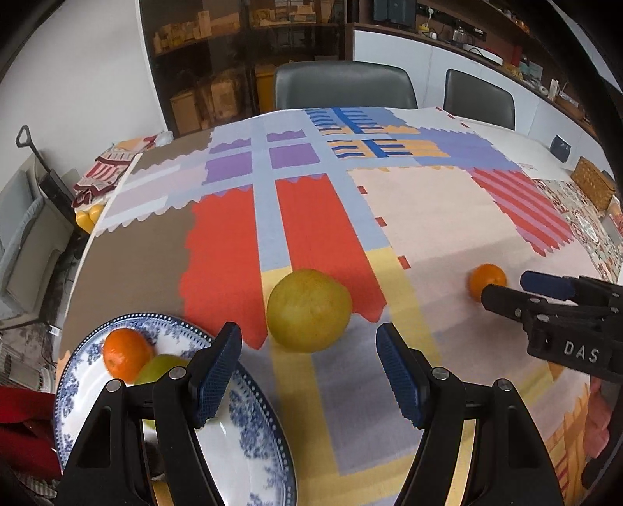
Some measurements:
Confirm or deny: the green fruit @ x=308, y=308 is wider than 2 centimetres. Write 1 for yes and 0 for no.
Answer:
1
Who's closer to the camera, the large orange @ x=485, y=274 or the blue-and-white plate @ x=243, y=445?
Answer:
blue-and-white plate
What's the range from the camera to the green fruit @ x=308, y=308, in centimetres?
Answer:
12.0
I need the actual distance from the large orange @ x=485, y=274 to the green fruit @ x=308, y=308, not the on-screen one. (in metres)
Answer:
0.139
